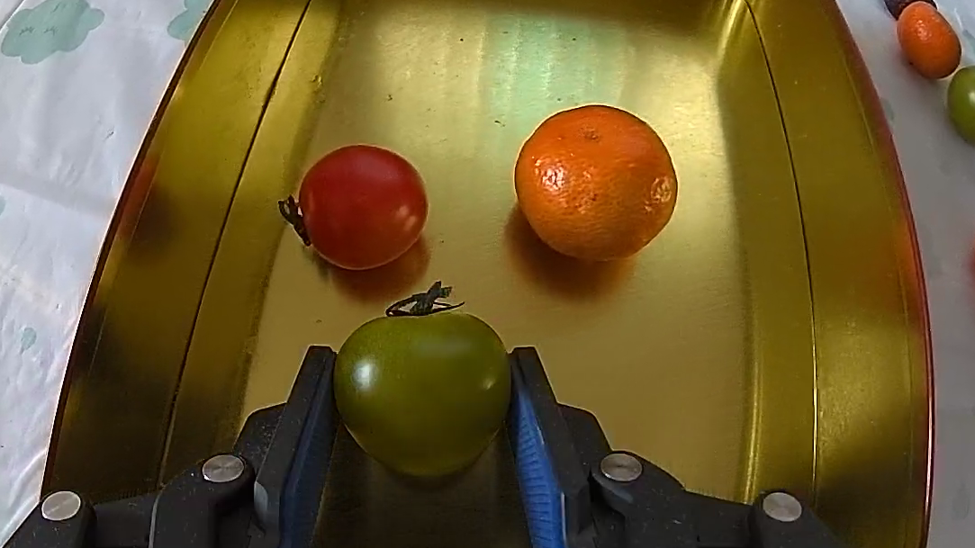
**What's the small red tomato @ column 359, row 208's width? Answer in centimeters.**
Roughly 3 cm.

**Compute the norm of the vector from the green tomato @ column 424, row 387 to the small red tomato @ column 359, row 208. Answer in centimeters.**
Roughly 5 cm.

**camera to the small red tomato @ column 359, row 208 distance pls
Answer in centimeters.**
Roughly 13 cm.

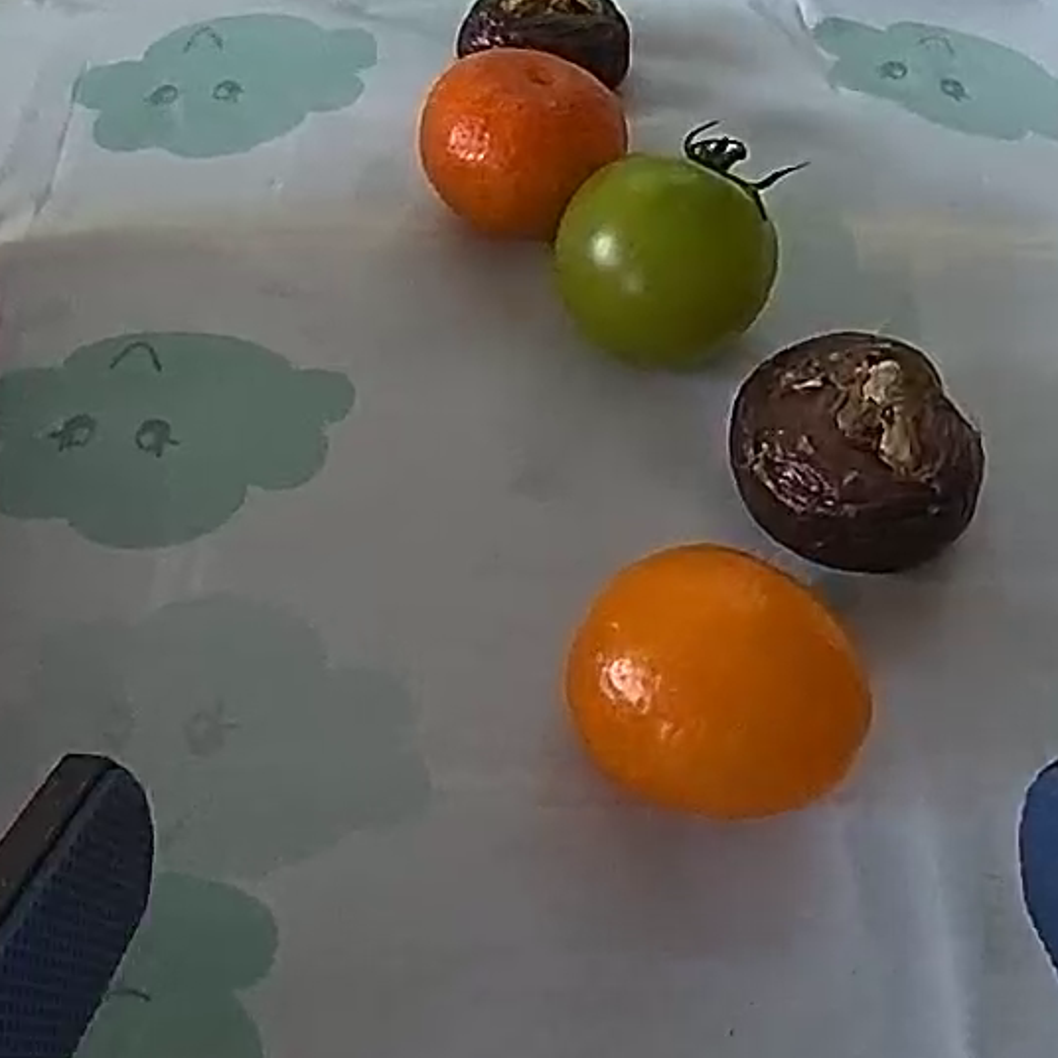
**What's the green tomato @ column 658, row 247's width? Answer in centimeters.**
Roughly 4 cm.

**Compute the norm of the vector from the green tomato @ column 658, row 247 to the orange fruit @ column 713, row 683. Answer in centimeters.**
Roughly 7 cm.

**camera to the green tomato @ column 658, row 247 distance pls
Answer in centimeters.**
Roughly 19 cm.

